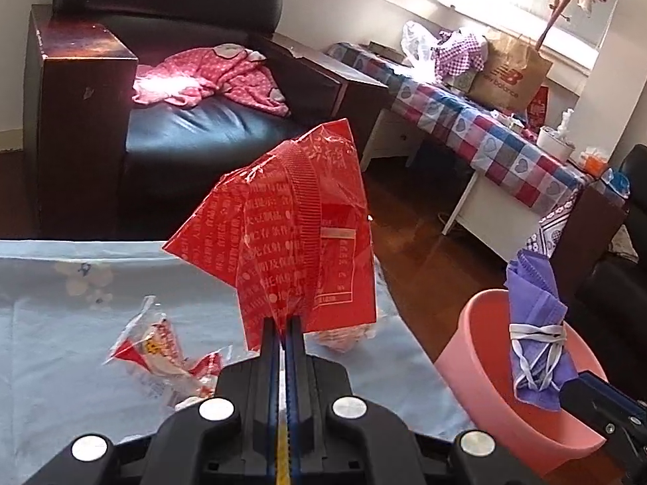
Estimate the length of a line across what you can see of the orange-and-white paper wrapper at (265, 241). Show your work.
Actual size ≈ 6.9 cm
Opposite edges: (184, 260), (367, 218)
Size in pixels = √((367 - 184)² + (260 - 218)²) = 188 px
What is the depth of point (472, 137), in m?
1.454
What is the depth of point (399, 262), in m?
1.397
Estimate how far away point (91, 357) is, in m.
0.271
